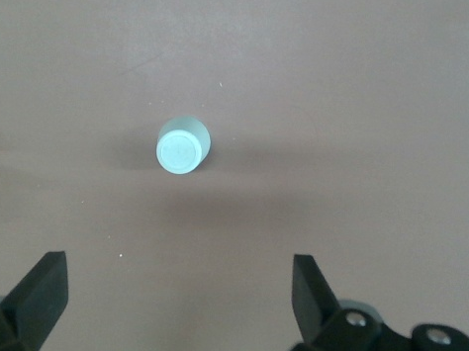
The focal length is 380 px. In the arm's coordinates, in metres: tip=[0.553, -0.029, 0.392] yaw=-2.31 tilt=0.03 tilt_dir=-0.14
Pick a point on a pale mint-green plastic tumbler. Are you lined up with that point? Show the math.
Pale mint-green plastic tumbler: at (182, 146)
Going straight down, the gripper lands at: (203, 147)
Error right in the image ≈ -0.026 m
Error up in the image ≈ 0.005 m
Image right, in the arm's axes = (cos(yaw), sin(yaw)) = (cos(-2.31), sin(-2.31)) = (-0.674, -0.739)
Image up, in the arm's axes = (-sin(yaw), cos(yaw)) = (0.739, -0.674)
Move = error right × image right + error up × image up = -0.026 × (-0.674, -0.739) + 0.005 × (0.739, -0.674) = (0.021, 0.016) m
New position = tip + move = (0.553, -0.029) + (0.021, 0.016) = (0.574, -0.013) m
Distance to move = √(0.021² + 0.016²) = 0.026 m
Lined up (within 0.02 m)? 0.026 ≥ 0.02, so no
